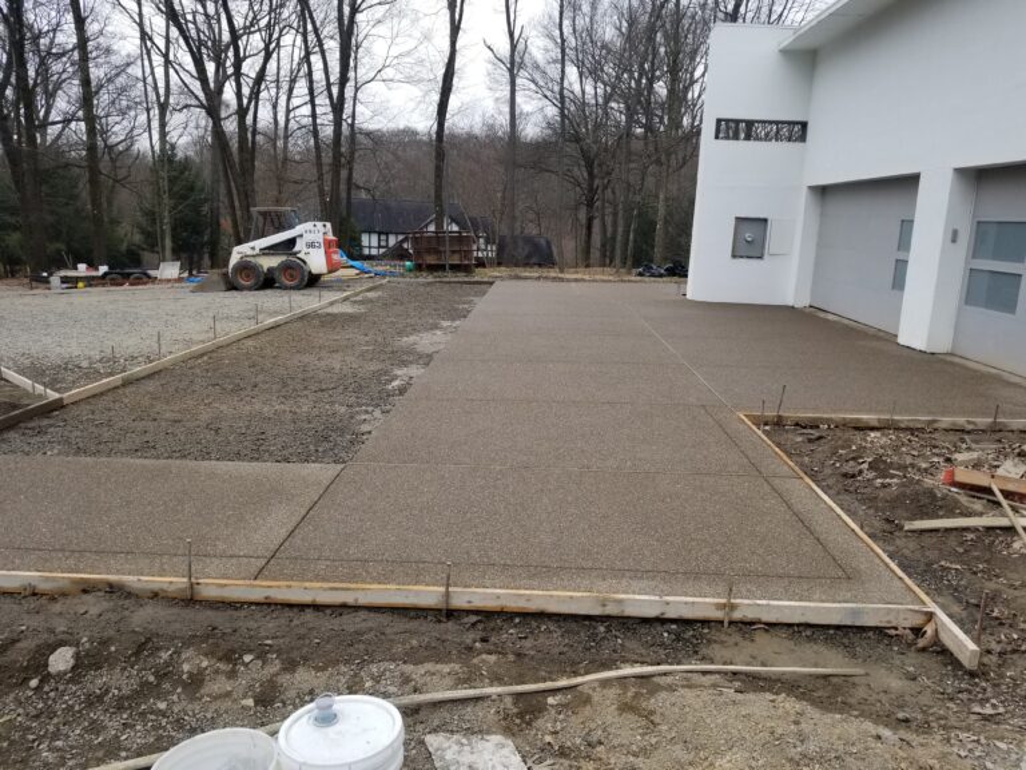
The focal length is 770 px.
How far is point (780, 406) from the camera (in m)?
6.772
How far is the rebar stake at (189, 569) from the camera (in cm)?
349.5
